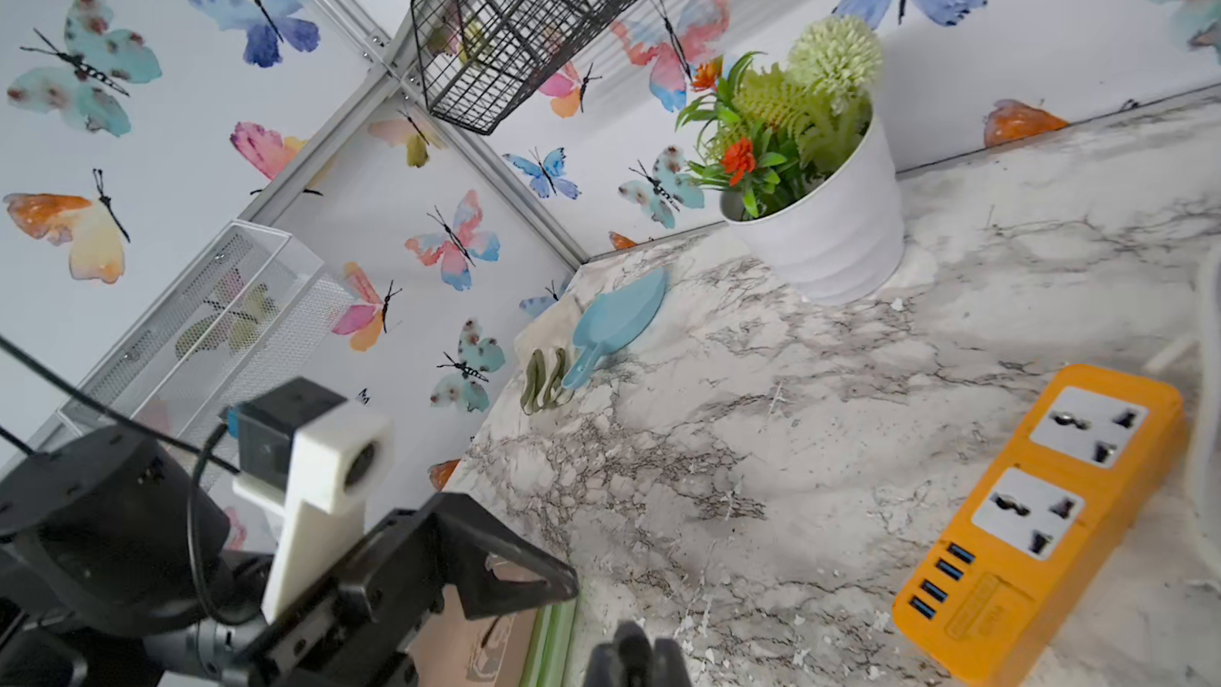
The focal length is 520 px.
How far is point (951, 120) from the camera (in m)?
0.454
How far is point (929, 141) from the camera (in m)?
0.477
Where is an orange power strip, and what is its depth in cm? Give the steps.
Location: (991, 593)
Edges: (941, 664), (1142, 377)
Span in pixels = sqrt((1142 - 941)^2 + (664 - 377)^2) = 350 px
Actual span ≈ 15.7 cm
Distance = focal length * actual span / span in pixels = 520 * 15.7 / 350 = 23.3 cm
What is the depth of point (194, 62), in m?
0.635
